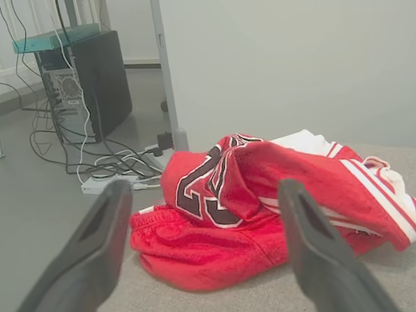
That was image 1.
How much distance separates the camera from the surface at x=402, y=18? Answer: 68.2 centimetres.
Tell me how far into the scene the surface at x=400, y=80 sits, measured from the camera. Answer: 72.5 centimetres.
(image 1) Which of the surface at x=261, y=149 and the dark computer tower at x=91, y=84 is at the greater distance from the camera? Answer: The dark computer tower at x=91, y=84.
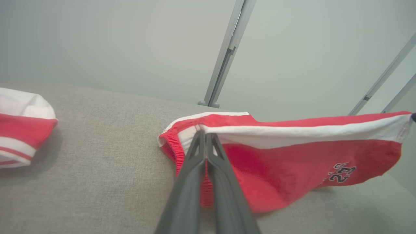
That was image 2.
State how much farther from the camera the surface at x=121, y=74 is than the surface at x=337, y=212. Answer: 34.3 centimetres.
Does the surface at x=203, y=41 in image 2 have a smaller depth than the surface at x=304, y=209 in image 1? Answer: No.
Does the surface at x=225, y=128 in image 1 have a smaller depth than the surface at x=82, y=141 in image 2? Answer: No.
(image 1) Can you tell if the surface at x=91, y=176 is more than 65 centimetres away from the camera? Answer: Yes.
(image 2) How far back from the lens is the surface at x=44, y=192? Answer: 14.5 centimetres.
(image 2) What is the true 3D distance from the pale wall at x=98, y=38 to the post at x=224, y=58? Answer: 45.9 centimetres.
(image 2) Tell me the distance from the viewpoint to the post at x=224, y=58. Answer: 66.6 centimetres.
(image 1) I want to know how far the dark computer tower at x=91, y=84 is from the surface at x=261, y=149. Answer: 147.9 centimetres.
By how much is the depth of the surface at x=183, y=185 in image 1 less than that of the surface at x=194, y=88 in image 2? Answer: 34.9 centimetres.
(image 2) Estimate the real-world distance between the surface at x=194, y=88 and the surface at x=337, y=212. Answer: 60.4 centimetres.
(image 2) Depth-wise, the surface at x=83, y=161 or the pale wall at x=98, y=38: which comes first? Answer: The surface at x=83, y=161.
